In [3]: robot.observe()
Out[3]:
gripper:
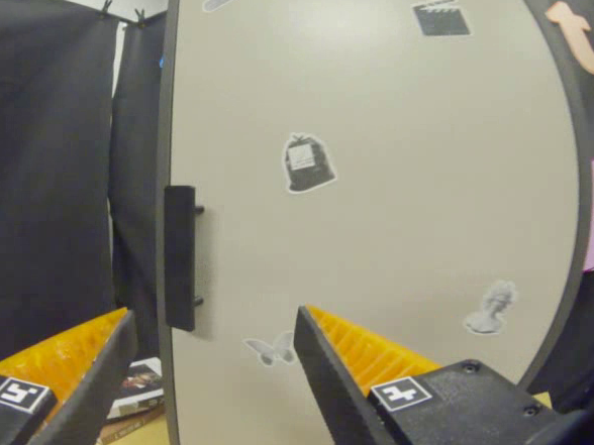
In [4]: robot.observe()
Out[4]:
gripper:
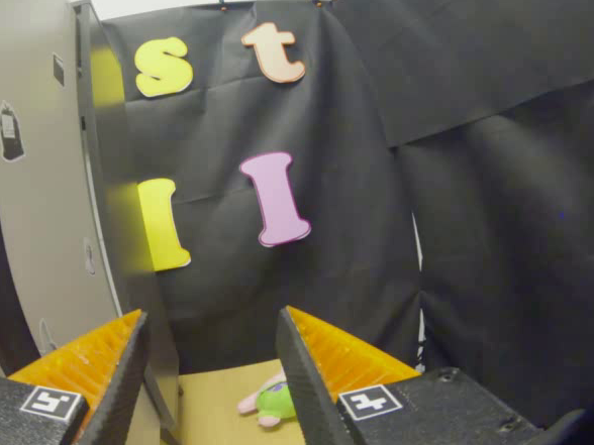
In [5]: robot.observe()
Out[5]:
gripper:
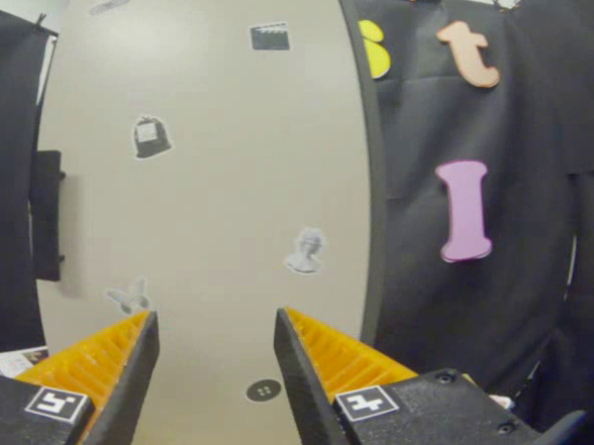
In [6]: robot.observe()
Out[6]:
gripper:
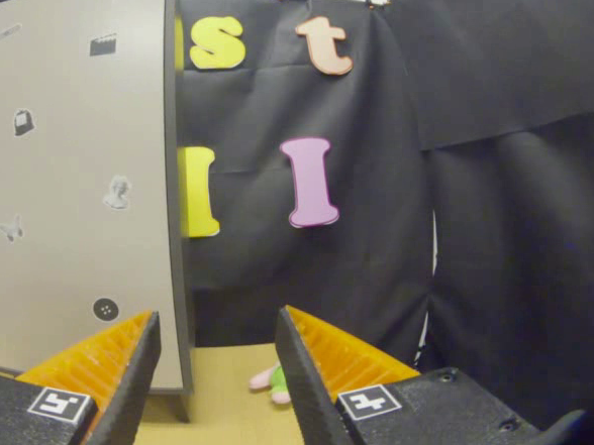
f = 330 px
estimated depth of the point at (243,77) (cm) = 86.3
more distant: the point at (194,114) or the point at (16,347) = point at (194,114)
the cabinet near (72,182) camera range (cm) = 37.3
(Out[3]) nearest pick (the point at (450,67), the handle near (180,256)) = point at (450,67)
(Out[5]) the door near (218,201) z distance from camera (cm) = 30.6
